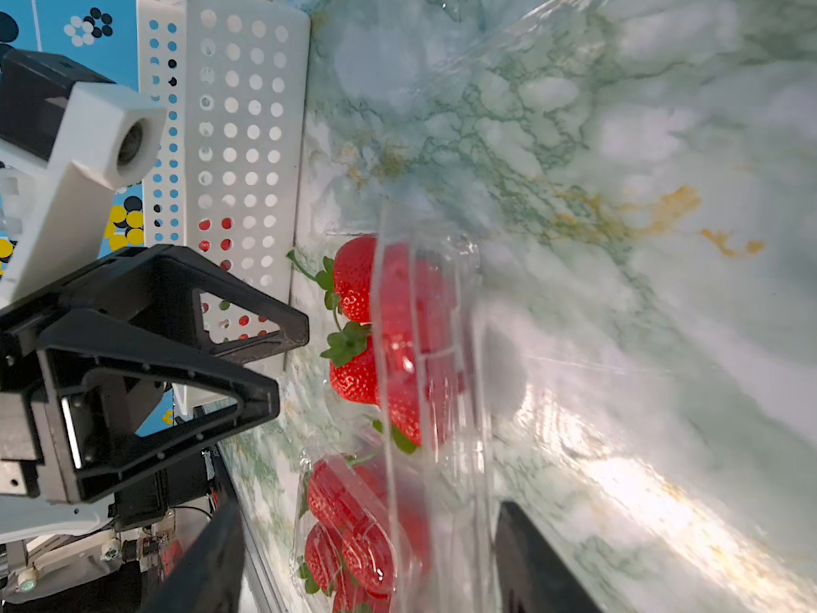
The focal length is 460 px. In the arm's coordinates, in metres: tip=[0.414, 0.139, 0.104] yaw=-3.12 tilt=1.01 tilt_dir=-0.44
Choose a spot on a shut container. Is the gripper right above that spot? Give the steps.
Shut container: pixel (357, 562)
Where the gripper would land: (597, 423)
Offset right in the picture: about -0.101 m
Offset up in the picture: about -0.093 m
Picture right, in the arm's axes = (cos(yaw), sin(yaw)) = (cos(-3.12), sin(-3.12)) = (-1.000, -0.022)
Picture up, in the arm's axes = (-sin(yaw), cos(yaw)) = (0.022, -1.000)
Move = offset right * picture right + offset up * picture up = -0.101 * (-1.000, -0.022) + (-0.093) * (0.022, -1.000) = (0.099, 0.095) m
Goal = tip + move = (0.414, 0.139) + (0.099, 0.095) = (0.513, 0.234) m
Distance to move = sqrt(0.099^2 + 0.095^2) = 0.137 m
Lined up (within 0.02 m)? 0.137 >= 0.02, so no
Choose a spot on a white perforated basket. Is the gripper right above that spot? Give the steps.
White perforated basket: pixel (237, 136)
Where the gripper would land: (597, 423)
Offset right in the picture: about -0.209 m
Offset up in the picture: about 0.114 m
Picture right, in the arm's axes = (cos(yaw), sin(yaw)) = (cos(-3.12), sin(-3.12)) = (-1.000, -0.022)
Picture up, in the arm's axes = (-sin(yaw), cos(yaw)) = (0.022, -1.000)
Move = offset right * picture right + offset up * picture up = -0.209 * (-1.000, -0.022) + 0.114 * (0.022, -1.000) = (0.212, -0.109) m
Goal = tip + move = (0.414, 0.139) + (0.212, -0.109) = (0.626, 0.030) m
Distance to move = sqrt(0.212^2 + (-0.109)^2) = 0.238 m
Lined up (within 0.02 m)? 0.238 >= 0.02, so no
